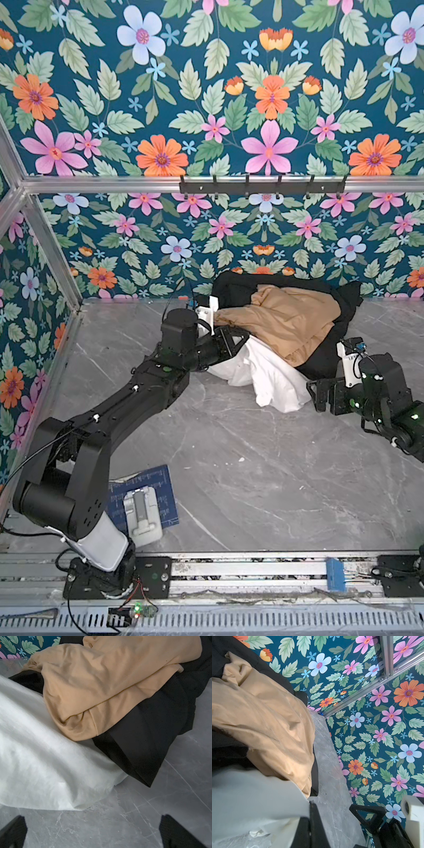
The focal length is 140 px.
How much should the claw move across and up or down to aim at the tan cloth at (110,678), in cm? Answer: right: 3.0 centimeters, then up: 7.7 centimeters
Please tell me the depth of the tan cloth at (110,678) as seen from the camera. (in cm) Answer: 19.4 centimeters
